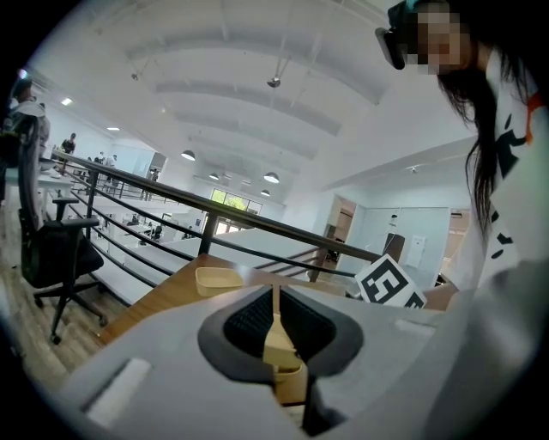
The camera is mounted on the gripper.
The point at (214, 198) is how far from the camera?
1. 5.75 m
2. 8.11 m
1
What is the distance between the camera and the point at (165, 174)?
1. 3.99 m
2. 1.94 m
1
What's the distance to the point at (203, 147) from the camera position?
1. 4.60 m
2. 2.77 m
1
